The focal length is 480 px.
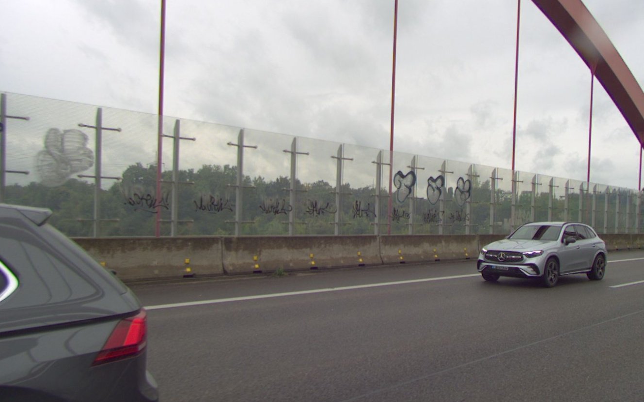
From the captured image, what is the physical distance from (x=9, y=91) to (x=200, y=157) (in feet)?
15.2

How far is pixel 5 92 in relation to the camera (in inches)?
435

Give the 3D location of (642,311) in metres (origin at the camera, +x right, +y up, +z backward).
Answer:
(5.66, -1.88, -8.18)

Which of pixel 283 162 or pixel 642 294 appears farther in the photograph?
pixel 283 162

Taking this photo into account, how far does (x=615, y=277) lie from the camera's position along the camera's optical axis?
1340 cm

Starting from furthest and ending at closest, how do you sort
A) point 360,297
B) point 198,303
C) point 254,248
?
1. point 254,248
2. point 360,297
3. point 198,303

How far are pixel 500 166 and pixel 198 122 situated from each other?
15452 millimetres

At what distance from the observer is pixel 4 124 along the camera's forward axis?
11167 mm

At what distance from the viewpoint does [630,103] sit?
36.7 m

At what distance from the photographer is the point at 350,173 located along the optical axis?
17376mm

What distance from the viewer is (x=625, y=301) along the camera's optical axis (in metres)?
9.21

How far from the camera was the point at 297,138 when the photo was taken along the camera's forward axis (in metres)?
16.1

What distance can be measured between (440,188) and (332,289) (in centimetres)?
1100

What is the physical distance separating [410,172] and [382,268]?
16.6 ft

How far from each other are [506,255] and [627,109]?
1306 inches

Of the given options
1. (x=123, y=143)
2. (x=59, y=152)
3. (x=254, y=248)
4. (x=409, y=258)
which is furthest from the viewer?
(x=409, y=258)

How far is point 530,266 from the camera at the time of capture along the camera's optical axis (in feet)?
38.2

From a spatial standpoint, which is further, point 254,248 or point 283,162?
point 283,162

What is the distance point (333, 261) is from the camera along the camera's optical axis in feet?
50.3

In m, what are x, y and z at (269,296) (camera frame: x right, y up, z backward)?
(-1.06, -1.86, -9.67)

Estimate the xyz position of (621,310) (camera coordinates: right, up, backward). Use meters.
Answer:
(5.29, -1.86, -8.18)

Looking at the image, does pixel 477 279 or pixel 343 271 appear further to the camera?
pixel 343 271

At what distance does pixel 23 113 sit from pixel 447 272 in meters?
12.0
